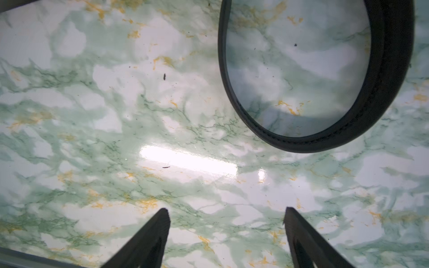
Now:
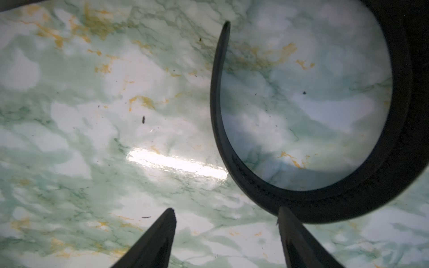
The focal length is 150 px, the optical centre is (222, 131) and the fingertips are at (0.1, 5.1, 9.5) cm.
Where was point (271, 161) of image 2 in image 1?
[270, 110]
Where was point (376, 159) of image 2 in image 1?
[360, 101]
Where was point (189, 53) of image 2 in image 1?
[200, 17]
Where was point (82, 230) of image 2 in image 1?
[113, 181]
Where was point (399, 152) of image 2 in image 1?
[378, 89]
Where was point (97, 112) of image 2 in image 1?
[128, 72]
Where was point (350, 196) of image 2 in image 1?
[338, 133]
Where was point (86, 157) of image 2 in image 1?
[118, 113]
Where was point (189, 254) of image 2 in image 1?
[202, 202]
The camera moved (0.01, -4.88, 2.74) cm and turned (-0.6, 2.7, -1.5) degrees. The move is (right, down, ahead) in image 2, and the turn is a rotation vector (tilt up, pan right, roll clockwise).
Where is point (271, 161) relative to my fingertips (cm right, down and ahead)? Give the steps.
In image 1: (270, 110)
Lens distortion: small
Corrected for the turn = (270, 110) rotated by (0.6, -2.7, 1.5) degrees = (263, 110)
Parallax in y = 110 − 161 = -51 px
Pixels from centre = 110 − 131 = -21 px
Depth = (focal length × move down − pixels from centre × move ahead) ÷ parallax = (150 × (-4.88) − (-21) × 2.74) ÷ (-51) = (-732 − (-57.54)) ÷ (-51) = -674.46 ÷ (-51) = 13.2 cm
Right of the camera = (x − centre x) × depth ÷ focal length = (271 − 222) × 13.2 ÷ 150 = 4.3 cm
Down from the camera = (y − centre y) × depth ÷ focal length = (161 − 131) × 13.2 ÷ 150 = 2.6 cm
Offset = (right, down, depth) − fingertips = (4.3, 2.6, 13.2) − (0.1, 5.1, 9.5) = (4.2, -2.5, 3.7) cm
Between the fingers? no
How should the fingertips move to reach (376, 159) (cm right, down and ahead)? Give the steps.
In image 1: (360, 101)
Lens distortion: small
Corrected for the turn = (360, 101) rotated by (0.6, -2.7, 1.5) degrees = (348, 104)
Parallax in y = 104 − 159 = -55 px
Pixels from centre = 104 − 131 = -27 px
Depth = (focal length × move down − pixels from centre × move ahead) ÷ parallax = (150 × (-4.88) − (-27) × 2.74) ÷ (-55) = (-732 − (-73.98)) ÷ (-55) = -658.02 ÷ (-55) = 12.0 cm
Right of the camera = (x − centre x) × depth ÷ focal length = (376 − 222) × 12.0 ÷ 150 = 12.3 cm
Down from the camera = (y − centre y) × depth ÷ focal length = (159 − 131) × 12.0 ÷ 150 = 2.2 cm
Offset = (right, down, depth) − fingertips = (12.3, 2.2, 12.0) − (0.1, 5.1, 9.5) = (12.2, -2.9, 2.5) cm
Between the fingers? no
